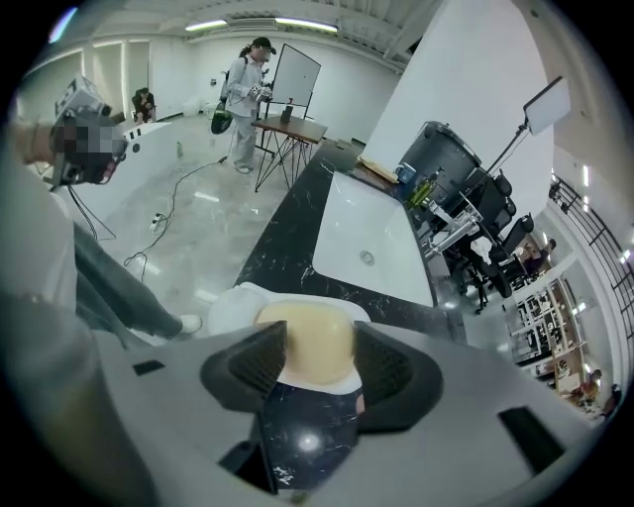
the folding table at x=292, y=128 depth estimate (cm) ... 124.8
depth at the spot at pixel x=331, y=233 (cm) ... 30.3
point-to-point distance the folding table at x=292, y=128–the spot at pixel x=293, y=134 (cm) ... 19.6
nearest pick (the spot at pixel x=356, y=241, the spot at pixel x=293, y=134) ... spot at pixel x=356, y=241
